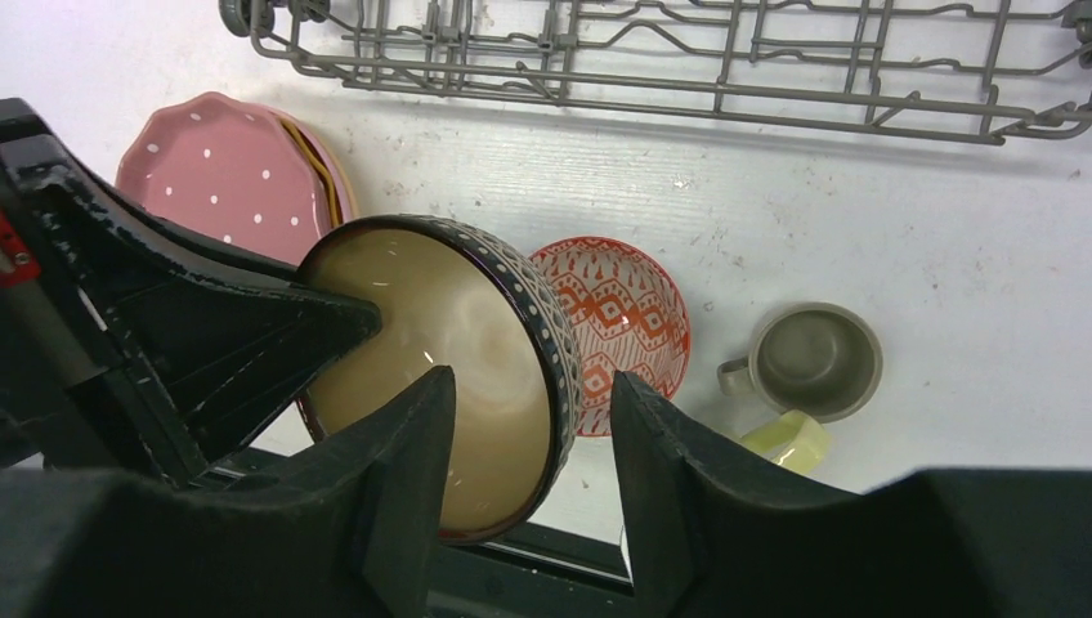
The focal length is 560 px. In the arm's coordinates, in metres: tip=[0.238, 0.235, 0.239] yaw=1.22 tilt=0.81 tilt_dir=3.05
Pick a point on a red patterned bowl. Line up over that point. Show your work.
Red patterned bowl: pixel (616, 289)
Where the gripper would land: (535, 372)
Gap right in the image: about -0.007 m, ignoring height (the point only appears right of the landing spot because of the viewpoint)
Gap up in the image: about 0.010 m
Image right, in the arm's axes = (cos(yaw), sin(yaw)) = (cos(1.22), sin(1.22)) = (0.344, 0.939)
Image up, in the arm's axes = (-sin(yaw), cos(yaw)) = (-0.939, 0.344)
Move = gap right * image right + gap up * image up = -0.007 * (0.344, 0.939) + 0.010 * (-0.939, 0.344) = (-0.012, -0.003) m
New position = tip + move = (0.238, 0.235) + (-0.012, -0.003) = (0.226, 0.232) m
Length of the move = sqrt((-0.012)^2 + (-0.003)^2) = 0.012 m
Lined up to begin with (within 0.02 m)? 0.012 < 0.02, so yes
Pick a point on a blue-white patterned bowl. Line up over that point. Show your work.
Blue-white patterned bowl: pixel (475, 318)
Where the gripper would land: (535, 372)
Gap right in the image: about -0.041 m
Gap up in the image: about 0.007 m
Image right, in the arm's axes = (cos(yaw), sin(yaw)) = (cos(1.22), sin(1.22)) = (0.344, 0.939)
Image up, in the arm's axes = (-sin(yaw), cos(yaw)) = (-0.939, 0.344)
Move = gap right * image right + gap up * image up = -0.041 * (0.344, 0.939) + 0.007 * (-0.939, 0.344) = (-0.021, -0.036) m
New position = tip + move = (0.238, 0.235) + (-0.021, -0.036) = (0.217, 0.199) m
Length of the move = sqrt((-0.021)^2 + (-0.036)^2) = 0.042 m
Lined up to begin with (within 0.02 m)? 0.042 >= 0.02, so no
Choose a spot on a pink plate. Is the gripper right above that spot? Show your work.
Pink plate: pixel (214, 168)
Where the gripper would land: (535, 372)
Gap right in the image: about -0.286 m
Gap up in the image: about 0.095 m
Image right, in the arm's axes = (cos(yaw), sin(yaw)) = (cos(1.22), sin(1.22)) = (0.344, 0.939)
Image up, in the arm's axes = (-sin(yaw), cos(yaw)) = (-0.939, 0.344)
Move = gap right * image right + gap up * image up = -0.286 * (0.344, 0.939) + 0.095 * (-0.939, 0.344) = (-0.188, -0.236) m
New position = tip + move = (0.238, 0.235) + (-0.188, -0.236) = (0.050, -0.001) m
Length of the move = sqrt((-0.188)^2 + (-0.236)^2) = 0.302 m
Lined up (within 0.02 m)? 0.302 >= 0.02, so no
